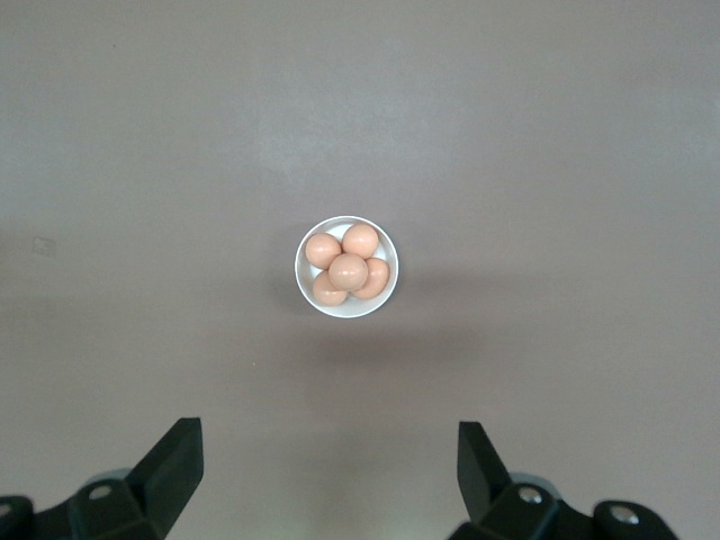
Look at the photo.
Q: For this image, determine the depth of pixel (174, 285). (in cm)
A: ~55.6 cm
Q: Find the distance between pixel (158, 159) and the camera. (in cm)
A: ~52.8 cm
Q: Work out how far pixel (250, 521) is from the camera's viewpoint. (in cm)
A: ~61.2 cm
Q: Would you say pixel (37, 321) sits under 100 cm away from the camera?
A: yep
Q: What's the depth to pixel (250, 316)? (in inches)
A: ~22.1 in
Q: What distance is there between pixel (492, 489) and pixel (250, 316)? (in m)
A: ~0.484 m
